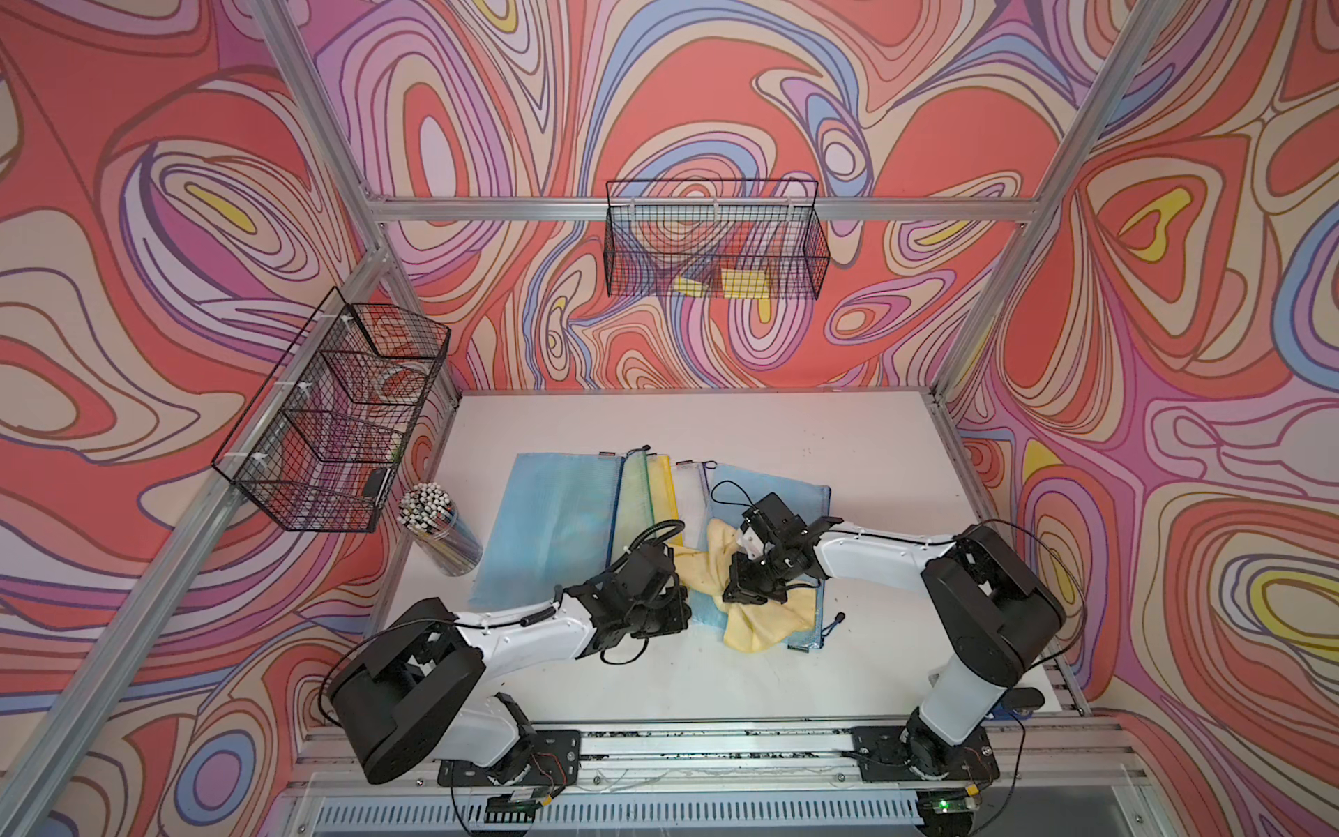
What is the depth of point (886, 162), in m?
0.883
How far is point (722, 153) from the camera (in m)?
0.876
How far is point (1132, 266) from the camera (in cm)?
74.7
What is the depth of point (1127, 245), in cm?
75.6
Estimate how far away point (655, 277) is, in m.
1.041
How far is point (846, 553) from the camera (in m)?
0.624
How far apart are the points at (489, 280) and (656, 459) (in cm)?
50.2
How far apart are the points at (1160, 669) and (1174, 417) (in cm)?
35.0
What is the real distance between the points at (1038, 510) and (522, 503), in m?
0.987
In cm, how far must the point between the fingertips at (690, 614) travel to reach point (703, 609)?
3.3
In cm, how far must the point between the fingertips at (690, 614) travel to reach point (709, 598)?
5.1
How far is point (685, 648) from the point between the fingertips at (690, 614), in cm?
5.6
